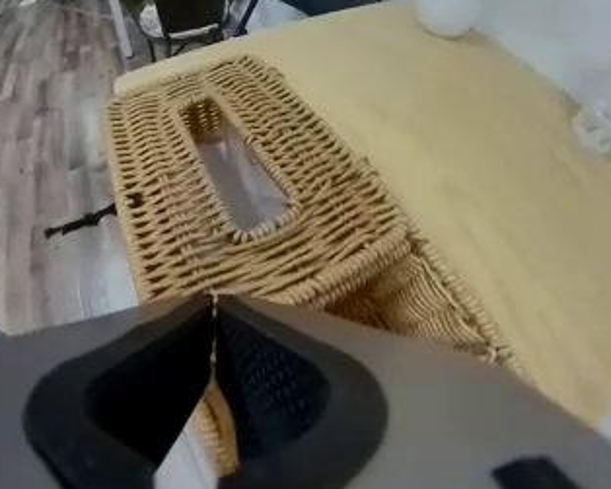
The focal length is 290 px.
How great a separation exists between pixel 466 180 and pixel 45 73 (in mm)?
2164

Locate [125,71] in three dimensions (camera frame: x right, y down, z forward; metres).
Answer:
(-0.991, -0.950, 1.238)

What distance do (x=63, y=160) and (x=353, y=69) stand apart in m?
1.300

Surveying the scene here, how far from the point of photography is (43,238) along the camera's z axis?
0.860 metres

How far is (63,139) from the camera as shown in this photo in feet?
3.318

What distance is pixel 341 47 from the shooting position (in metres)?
0.364

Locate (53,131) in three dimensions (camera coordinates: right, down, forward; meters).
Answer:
(-1.220, -0.493, 1.015)

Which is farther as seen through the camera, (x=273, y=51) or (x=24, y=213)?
(x=24, y=213)

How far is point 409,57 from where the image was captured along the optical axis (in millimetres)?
368

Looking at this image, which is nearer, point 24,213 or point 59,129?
point 24,213

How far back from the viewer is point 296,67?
33.5 cm

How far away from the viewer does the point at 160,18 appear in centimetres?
73.6

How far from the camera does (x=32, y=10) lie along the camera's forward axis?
138.7cm

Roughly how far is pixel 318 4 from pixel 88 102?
1.300 metres

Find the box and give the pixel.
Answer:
[251,182]

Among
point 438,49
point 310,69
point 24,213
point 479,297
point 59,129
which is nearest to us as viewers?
point 479,297

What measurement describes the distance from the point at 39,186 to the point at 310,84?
1279 millimetres

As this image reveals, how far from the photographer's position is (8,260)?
796 mm
